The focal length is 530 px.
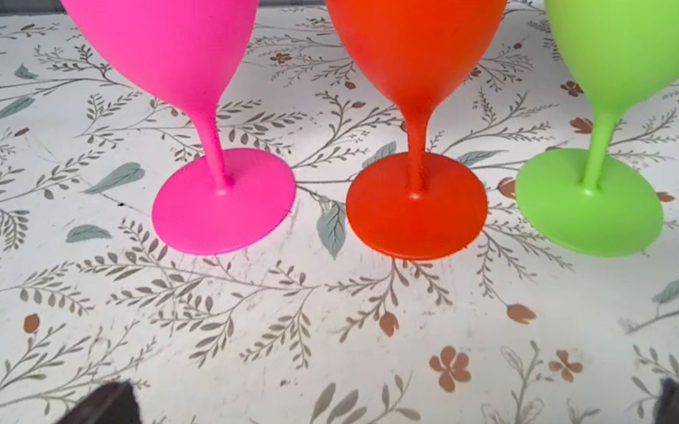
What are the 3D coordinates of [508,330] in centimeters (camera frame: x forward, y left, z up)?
(23.0, -7.2, -4.5)

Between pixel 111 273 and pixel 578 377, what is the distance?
0.212 meters

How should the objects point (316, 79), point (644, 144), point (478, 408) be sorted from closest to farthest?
point (478, 408) → point (644, 144) → point (316, 79)

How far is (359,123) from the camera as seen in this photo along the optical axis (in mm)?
335

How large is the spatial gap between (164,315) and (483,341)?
13.8 centimetres

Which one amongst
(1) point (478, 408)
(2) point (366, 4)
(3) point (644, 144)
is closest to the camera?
(2) point (366, 4)

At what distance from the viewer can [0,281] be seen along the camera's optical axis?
27.7cm

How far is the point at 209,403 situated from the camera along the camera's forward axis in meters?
0.225

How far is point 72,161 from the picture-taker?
1.090 feet

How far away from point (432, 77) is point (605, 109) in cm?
8.6

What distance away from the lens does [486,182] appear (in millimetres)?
291

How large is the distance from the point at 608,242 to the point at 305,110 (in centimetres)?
19.6

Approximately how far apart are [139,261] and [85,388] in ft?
0.192

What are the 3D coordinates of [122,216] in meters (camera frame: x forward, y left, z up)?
(0.299, 0.112, 0.001)

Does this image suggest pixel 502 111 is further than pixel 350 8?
Yes

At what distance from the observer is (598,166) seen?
0.258 metres

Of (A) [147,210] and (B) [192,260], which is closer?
(B) [192,260]

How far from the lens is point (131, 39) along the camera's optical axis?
19.9cm

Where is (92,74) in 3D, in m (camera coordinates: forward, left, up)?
(0.399, 0.177, 0.097)

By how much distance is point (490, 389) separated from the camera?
0.215 m

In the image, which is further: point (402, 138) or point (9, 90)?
point (9, 90)

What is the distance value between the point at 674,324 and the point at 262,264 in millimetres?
185

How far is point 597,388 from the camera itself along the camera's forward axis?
0.210m
